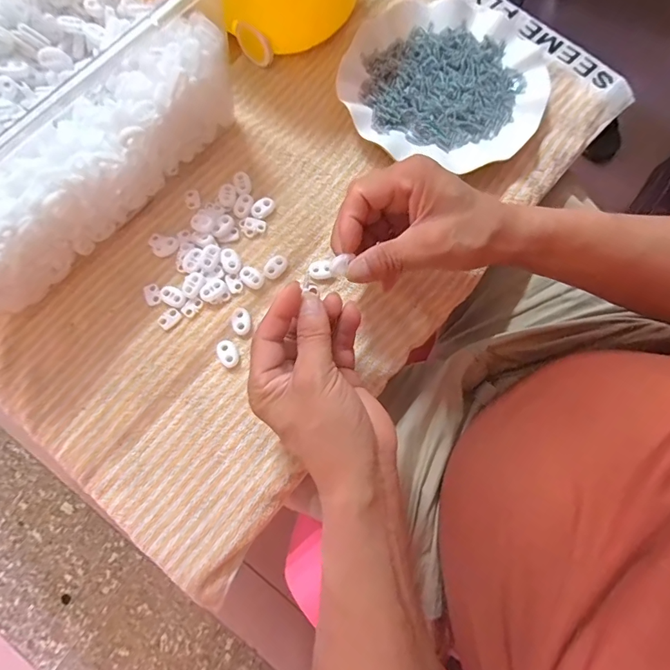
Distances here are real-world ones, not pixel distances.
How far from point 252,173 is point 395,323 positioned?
19.0cm

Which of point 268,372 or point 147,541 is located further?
point 147,541

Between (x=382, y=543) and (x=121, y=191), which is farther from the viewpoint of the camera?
(x=121, y=191)

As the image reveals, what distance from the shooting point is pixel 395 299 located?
34.0cm

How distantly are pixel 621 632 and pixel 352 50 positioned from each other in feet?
1.507

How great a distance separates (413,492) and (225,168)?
1.098ft

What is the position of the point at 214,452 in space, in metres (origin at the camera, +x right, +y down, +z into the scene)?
(-0.094, 0.091, 0.317)

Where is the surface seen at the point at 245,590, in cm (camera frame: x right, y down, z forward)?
(-16.1, 46.1, 73.6)

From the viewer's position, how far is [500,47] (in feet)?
1.265

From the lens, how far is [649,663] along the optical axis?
0.184 meters

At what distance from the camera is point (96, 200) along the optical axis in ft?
0.993

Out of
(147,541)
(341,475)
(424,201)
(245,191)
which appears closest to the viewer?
(341,475)

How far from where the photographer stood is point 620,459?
0.252m

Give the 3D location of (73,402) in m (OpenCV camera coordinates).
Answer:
(-0.210, 0.054, 0.326)

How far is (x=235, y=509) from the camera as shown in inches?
12.14

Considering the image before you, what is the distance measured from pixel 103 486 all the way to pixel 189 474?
6.4 cm

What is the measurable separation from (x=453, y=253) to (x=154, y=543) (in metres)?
0.297

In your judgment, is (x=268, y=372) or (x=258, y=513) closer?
(x=268, y=372)

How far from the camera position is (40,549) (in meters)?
0.758

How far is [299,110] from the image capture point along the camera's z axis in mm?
391

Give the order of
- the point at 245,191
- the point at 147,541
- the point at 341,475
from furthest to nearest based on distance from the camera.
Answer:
1. the point at 245,191
2. the point at 147,541
3. the point at 341,475

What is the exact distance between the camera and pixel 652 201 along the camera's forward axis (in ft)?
3.072

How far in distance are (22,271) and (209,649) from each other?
0.729 metres
